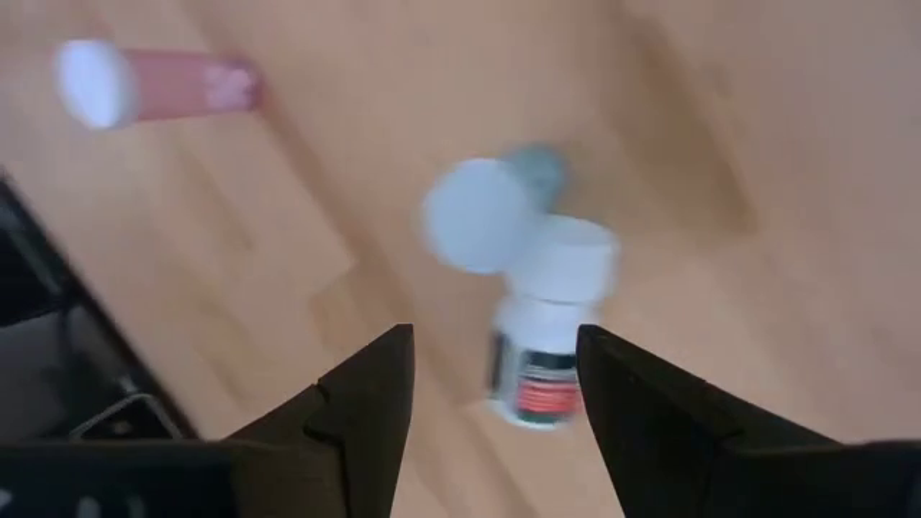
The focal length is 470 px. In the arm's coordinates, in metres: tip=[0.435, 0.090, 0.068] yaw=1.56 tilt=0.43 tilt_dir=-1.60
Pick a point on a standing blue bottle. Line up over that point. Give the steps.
Standing blue bottle: at (482, 216)
Spot straight below the gripper: (529, 303)
Offset right in the image ≈ -0.007 m
Offset up in the image ≈ 0.028 m
Image right, in the arm's axes = (cos(yaw), sin(yaw)) = (cos(1.56), sin(1.56)) = (0.011, 1.000)
Image up, in the arm's axes = (-sin(yaw), cos(yaw)) = (-1.000, 0.011)
Move = offset right × image right + offset up × image up = -0.007 × (0.011, 1.000) + 0.028 × (-1.000, 0.011) = (-0.028, -0.007) m
New position = tip + move = (0.435, 0.090) + (-0.028, -0.007) = (0.407, 0.083) m
Distance to move = √((-0.028)² + (-0.007)²) = 0.029 m
Lined up to begin with (within 0.02 m)? 0.029 ≥ 0.02, so no
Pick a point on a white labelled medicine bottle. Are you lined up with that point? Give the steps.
White labelled medicine bottle: at (546, 346)
Spot straight below the gripper: (529, 303)
Offset right in the image ≈ 0.006 m
Offset up in the image ≈ -0.011 m
Image right, in the arm's axes = (cos(yaw), sin(yaw)) = (cos(1.56), sin(1.56)) = (0.011, 1.000)
Image up, in the arm's axes = (-sin(yaw), cos(yaw)) = (-1.000, 0.011)
Move = offset right × image right + offset up × image up = 0.006 × (0.011, 1.000) + (-0.011) × (-1.000, 0.011) = (0.011, 0.006) m
New position = tip + move = (0.435, 0.090) + (0.011, 0.006) = (0.446, 0.096) m
Distance to move = √(0.011² + 0.006²) = 0.013 m
Lined up (within 0.02 m)? 0.013 < 0.02, so yes
